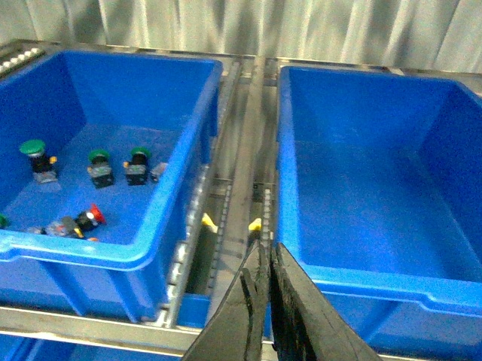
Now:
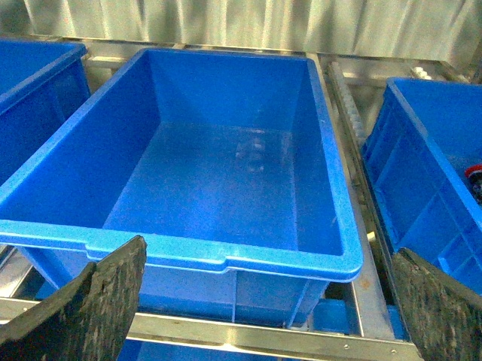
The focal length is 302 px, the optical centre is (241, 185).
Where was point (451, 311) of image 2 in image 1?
on the gripper
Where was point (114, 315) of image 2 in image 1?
on the gripper
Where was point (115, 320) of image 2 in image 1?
on the gripper
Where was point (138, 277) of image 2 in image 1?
on the gripper
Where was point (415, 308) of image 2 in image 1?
on the gripper
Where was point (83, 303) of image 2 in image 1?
on the gripper
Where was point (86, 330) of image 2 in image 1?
on the gripper
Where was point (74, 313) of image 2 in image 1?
on the gripper
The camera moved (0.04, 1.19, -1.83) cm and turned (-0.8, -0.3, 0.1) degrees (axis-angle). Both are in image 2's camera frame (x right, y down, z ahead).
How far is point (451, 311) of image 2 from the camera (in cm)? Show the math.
In image 1: it moves with the camera, so can't triangulate
Estimated depth ~ 7.7 cm
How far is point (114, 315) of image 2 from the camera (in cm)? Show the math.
In image 1: it moves with the camera, so can't triangulate
Estimated depth ~ 8.1 cm
